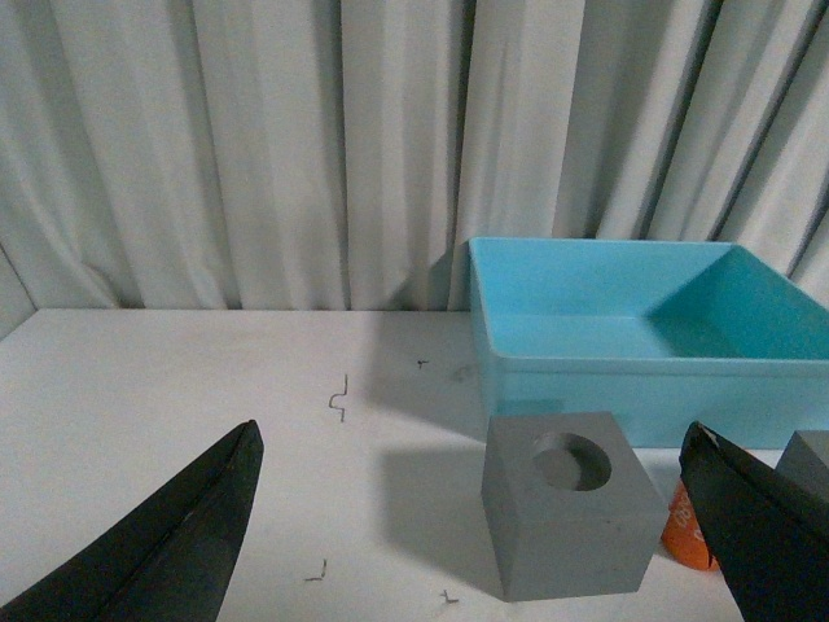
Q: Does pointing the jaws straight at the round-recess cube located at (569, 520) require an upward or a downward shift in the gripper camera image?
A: Down
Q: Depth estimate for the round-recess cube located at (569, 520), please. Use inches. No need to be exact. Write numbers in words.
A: Eleven inches
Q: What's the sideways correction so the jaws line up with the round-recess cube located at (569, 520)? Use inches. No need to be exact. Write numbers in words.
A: Right three inches
